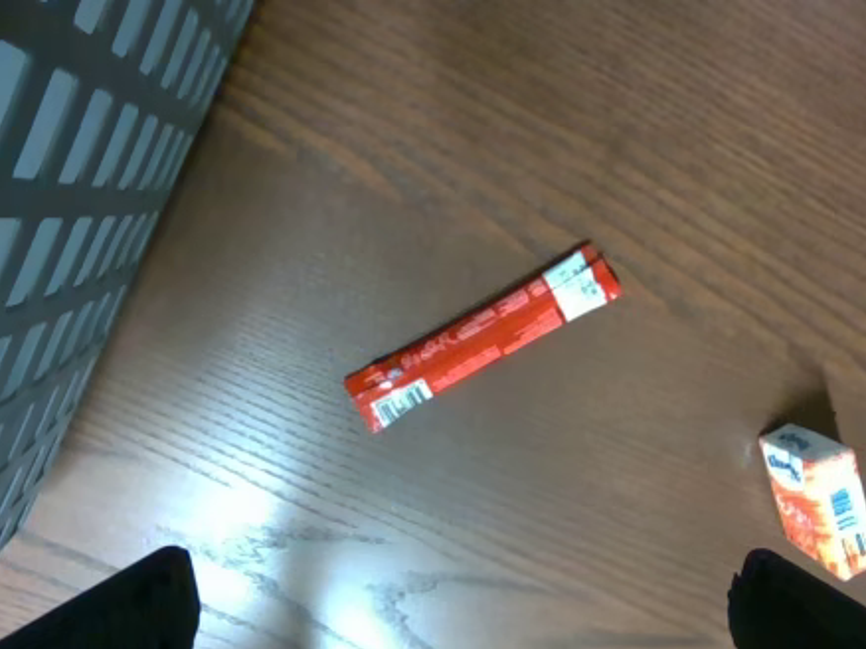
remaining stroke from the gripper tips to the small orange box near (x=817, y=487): 206 mm
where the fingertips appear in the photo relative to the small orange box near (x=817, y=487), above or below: below
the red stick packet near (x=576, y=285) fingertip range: 275 mm
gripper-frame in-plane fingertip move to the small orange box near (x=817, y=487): 192 mm right, 141 mm down
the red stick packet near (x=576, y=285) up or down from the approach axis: down
